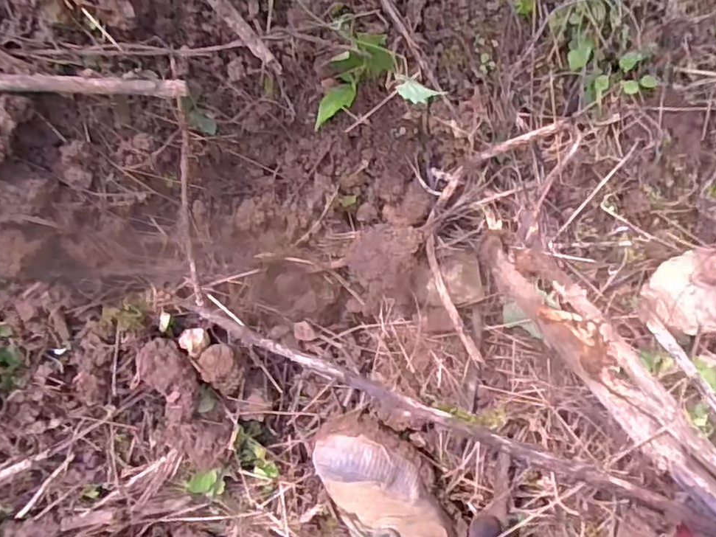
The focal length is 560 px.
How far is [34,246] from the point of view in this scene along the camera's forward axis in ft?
1.260

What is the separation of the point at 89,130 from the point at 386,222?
248 mm

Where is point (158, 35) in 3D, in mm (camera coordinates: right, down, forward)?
(-140, -162, 387)

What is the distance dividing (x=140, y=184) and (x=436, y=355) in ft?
0.982

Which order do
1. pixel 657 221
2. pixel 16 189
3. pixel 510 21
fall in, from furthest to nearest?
pixel 657 221 → pixel 510 21 → pixel 16 189

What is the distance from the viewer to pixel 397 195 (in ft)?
1.572

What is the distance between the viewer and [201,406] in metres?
0.460

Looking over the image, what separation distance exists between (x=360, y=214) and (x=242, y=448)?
24.2cm

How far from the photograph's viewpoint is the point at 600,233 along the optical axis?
545 mm

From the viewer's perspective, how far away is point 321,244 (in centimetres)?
49.1

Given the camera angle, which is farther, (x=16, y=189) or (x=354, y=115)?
(x=354, y=115)

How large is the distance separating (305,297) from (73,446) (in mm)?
226

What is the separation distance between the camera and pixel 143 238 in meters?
0.427

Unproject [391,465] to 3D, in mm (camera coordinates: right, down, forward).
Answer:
(29, 172, 492)

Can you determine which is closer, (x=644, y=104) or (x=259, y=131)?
(x=259, y=131)

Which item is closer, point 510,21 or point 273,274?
point 510,21

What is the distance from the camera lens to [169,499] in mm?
526

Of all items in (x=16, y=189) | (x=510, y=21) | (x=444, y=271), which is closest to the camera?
(x=16, y=189)

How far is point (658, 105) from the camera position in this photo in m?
0.503

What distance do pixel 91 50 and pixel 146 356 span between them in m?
0.224

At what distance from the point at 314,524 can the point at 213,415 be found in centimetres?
17.1

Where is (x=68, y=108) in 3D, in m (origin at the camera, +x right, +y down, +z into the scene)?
(-0.199, -0.110, 0.380)

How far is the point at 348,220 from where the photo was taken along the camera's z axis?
0.506 metres
